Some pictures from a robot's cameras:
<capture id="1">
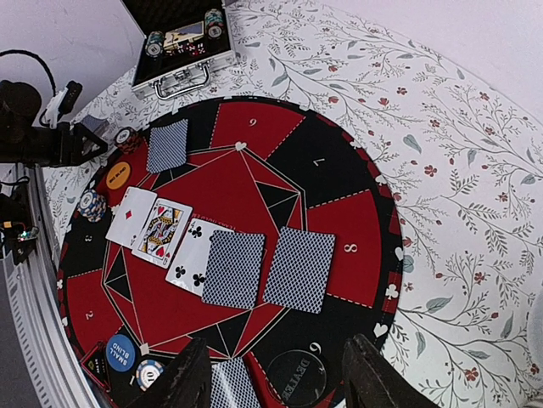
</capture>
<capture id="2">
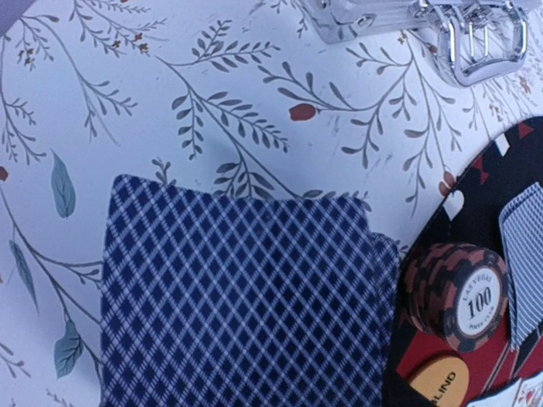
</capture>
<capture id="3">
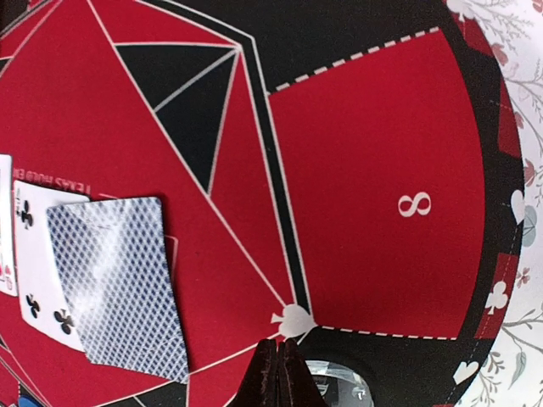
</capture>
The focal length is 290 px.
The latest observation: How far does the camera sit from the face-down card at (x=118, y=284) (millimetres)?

110 millimeters.

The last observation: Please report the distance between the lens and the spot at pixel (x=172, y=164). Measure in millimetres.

105 millimeters.

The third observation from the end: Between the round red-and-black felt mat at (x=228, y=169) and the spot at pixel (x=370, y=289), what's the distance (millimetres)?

228 millimeters.

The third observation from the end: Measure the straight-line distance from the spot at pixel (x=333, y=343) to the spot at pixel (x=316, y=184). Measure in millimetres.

180 millimeters.

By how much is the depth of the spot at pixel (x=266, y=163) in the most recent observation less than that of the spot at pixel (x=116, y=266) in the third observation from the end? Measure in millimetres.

243 millimeters.

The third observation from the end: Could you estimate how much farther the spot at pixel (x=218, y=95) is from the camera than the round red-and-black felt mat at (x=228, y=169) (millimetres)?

74 millimeters.

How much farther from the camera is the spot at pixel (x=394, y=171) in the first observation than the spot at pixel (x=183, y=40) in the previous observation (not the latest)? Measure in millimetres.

228 millimeters.

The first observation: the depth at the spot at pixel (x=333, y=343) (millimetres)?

261 millimeters.

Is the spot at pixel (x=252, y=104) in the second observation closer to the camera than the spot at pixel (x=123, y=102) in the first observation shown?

Yes.

